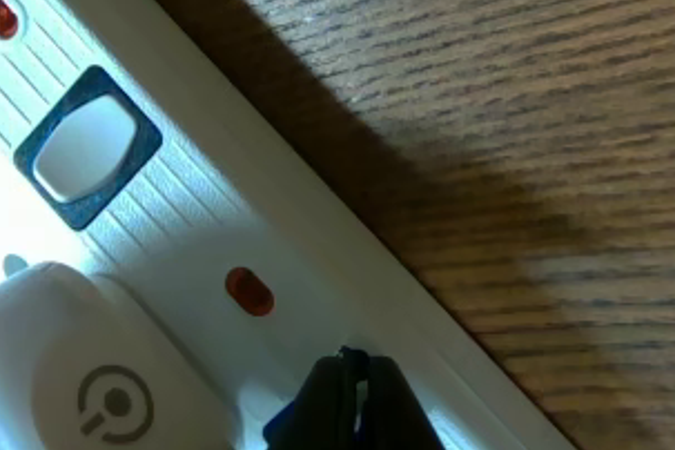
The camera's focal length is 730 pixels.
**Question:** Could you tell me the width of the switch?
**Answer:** 1.1 centimeters

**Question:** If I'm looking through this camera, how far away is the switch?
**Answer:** 10.7 centimeters

